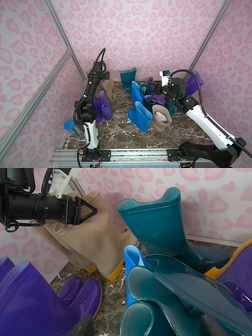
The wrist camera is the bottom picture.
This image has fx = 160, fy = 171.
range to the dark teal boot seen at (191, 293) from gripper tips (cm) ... 10.4
